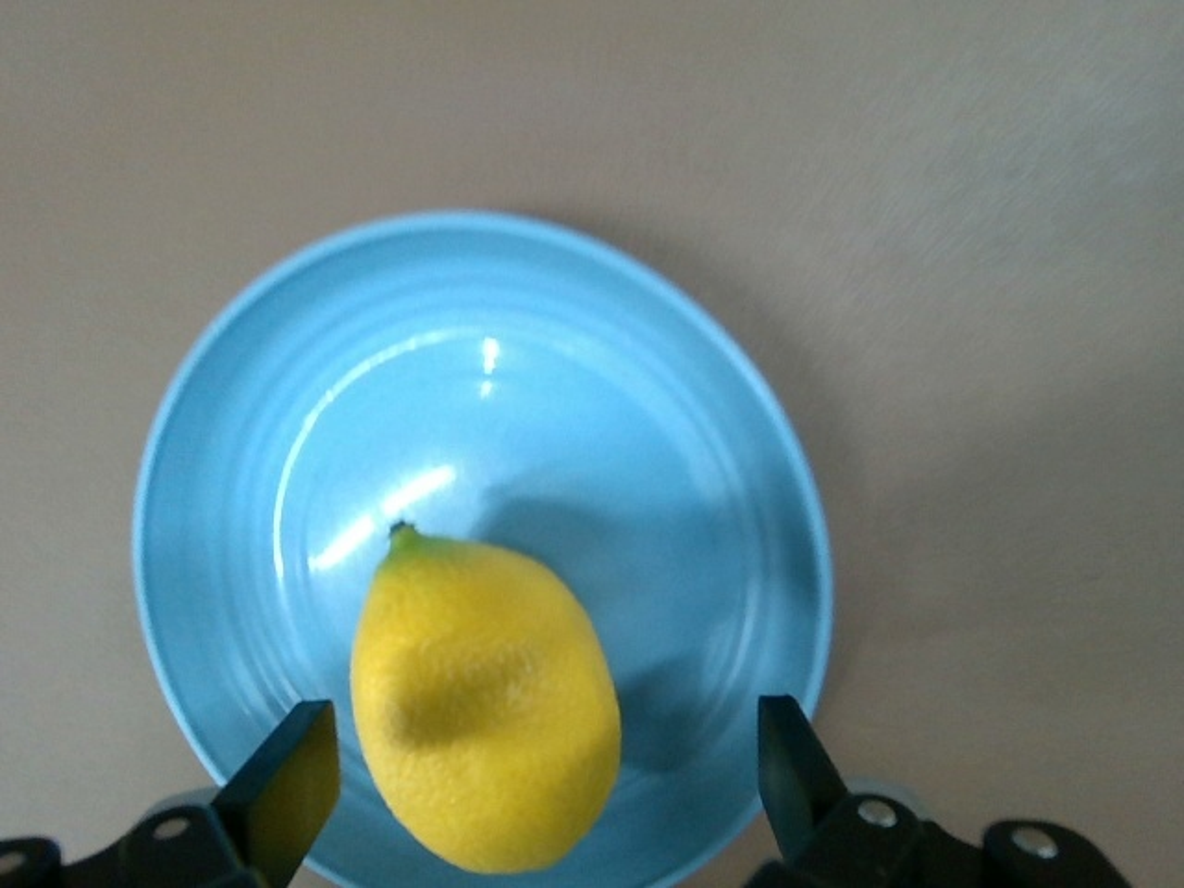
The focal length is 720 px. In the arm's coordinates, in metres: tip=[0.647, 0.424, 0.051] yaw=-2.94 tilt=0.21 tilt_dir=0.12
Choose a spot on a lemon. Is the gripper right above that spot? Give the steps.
Lemon: pixel (483, 702)
Where the gripper would land: (549, 707)
Offset right in the image ≈ -0.012 m
Offset up in the image ≈ 0.006 m
Image right, in the arm's axes = (cos(yaw), sin(yaw)) = (cos(-2.94), sin(-2.94)) = (-0.980, -0.200)
Image up, in the arm's axes = (-sin(yaw), cos(yaw)) = (0.200, -0.980)
Move = offset right · image right + offset up · image up = -0.012 · (-0.980, -0.200) + 0.006 · (0.200, -0.980) = (0.013, -0.003) m
Goal = tip + move = (0.647, 0.424) + (0.013, -0.003) = (0.660, 0.421) m
Length of the move = √(0.013² + (-0.003)²) = 0.013 m
Lined up (within 0.02 m)? 0.013 < 0.02, so yes
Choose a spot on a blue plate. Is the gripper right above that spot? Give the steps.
Blue plate: pixel (557, 372)
Where the gripper would land: (549, 707)
Offset right in the image ≈ -0.007 m
Offset up in the image ≈ 0.076 m
Image right, in the arm's axes = (cos(yaw), sin(yaw)) = (cos(-2.94), sin(-2.94)) = (-0.980, -0.200)
Image up, in the arm's axes = (-sin(yaw), cos(yaw)) = (0.200, -0.980)
Move = offset right · image right + offset up · image up = -0.007 · (-0.980, -0.200) + 0.076 · (0.200, -0.980) = (0.022, -0.073) m
Goal = tip + move = (0.647, 0.424) + (0.022, -0.073) = (0.669, 0.351) m
Length of the move = √(0.022² + (-0.073)²) = 0.076 m
Lined up (within 0.02 m)? 0.076 ≥ 0.02, so no
